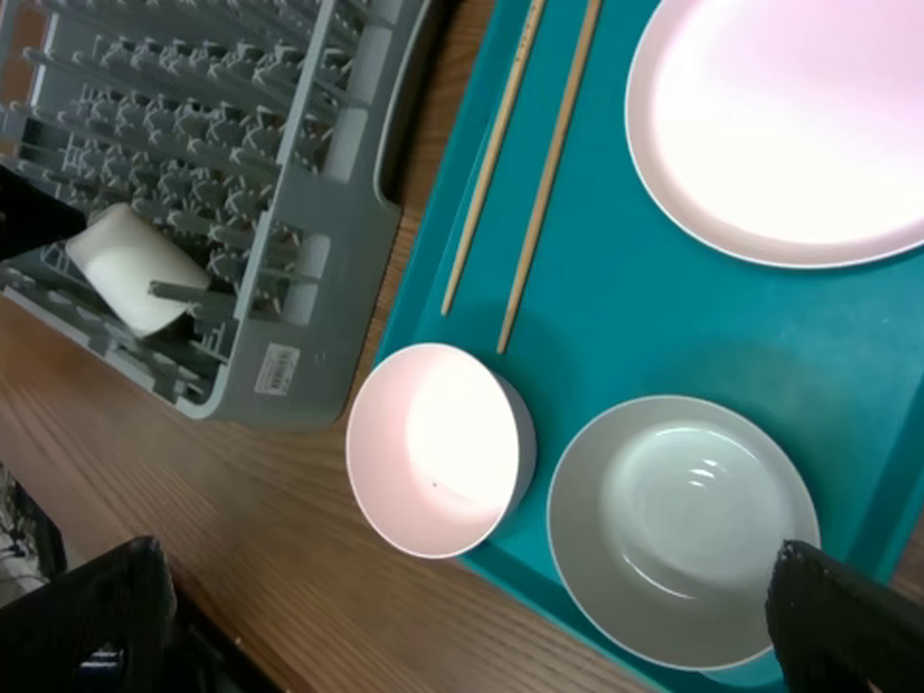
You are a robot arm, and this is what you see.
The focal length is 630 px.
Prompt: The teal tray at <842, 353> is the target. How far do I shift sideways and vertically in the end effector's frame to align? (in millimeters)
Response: Right: 176 millimeters; down: 54 millimeters.

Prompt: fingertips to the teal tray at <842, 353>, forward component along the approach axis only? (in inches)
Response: About 7.6 inches.

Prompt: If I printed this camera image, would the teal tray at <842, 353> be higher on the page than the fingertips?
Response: Yes.

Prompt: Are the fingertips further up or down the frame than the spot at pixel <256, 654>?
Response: Up.

